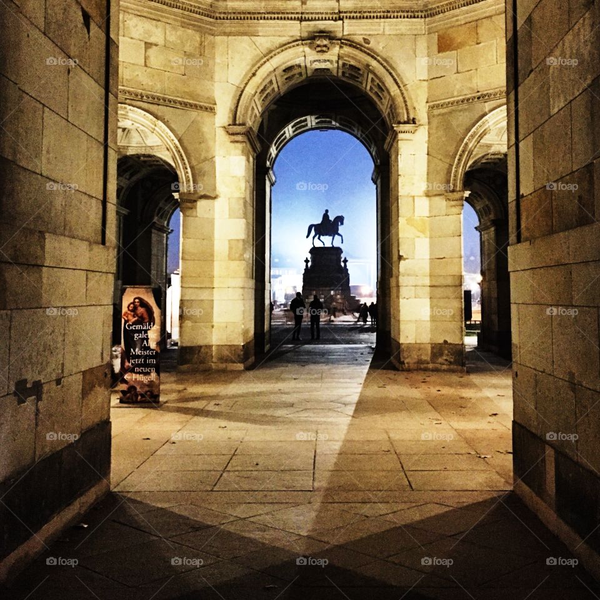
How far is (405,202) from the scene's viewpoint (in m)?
12.0

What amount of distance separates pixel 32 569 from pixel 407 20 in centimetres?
1340

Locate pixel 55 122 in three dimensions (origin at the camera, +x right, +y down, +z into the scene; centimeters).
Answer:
(-184, -134, 357)

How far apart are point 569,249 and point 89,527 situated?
4035mm

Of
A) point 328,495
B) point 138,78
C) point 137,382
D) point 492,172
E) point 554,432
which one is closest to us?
point 554,432

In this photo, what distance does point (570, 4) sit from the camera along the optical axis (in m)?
3.35

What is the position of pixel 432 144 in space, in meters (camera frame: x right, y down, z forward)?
(3.37, -3.96, 12.04)

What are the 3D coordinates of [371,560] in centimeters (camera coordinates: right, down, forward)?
(47, 172, 313)

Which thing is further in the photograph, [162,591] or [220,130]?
[220,130]

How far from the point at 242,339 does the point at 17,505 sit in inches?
355

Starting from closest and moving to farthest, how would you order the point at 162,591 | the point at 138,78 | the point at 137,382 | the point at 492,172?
1. the point at 162,591
2. the point at 137,382
3. the point at 138,78
4. the point at 492,172

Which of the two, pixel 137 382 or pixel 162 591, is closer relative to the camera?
pixel 162 591

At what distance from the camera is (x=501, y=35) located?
36.9ft

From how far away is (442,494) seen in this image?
13.8ft

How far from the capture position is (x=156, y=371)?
823cm

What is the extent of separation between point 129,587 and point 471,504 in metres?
2.74

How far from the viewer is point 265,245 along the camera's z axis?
50.5 feet

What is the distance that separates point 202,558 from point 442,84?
475 inches

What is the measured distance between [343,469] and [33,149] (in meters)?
3.96

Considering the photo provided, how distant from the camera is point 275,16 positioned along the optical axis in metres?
12.2

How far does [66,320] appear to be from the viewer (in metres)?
3.64

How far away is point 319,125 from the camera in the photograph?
19172 mm

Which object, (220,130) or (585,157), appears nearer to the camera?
(585,157)
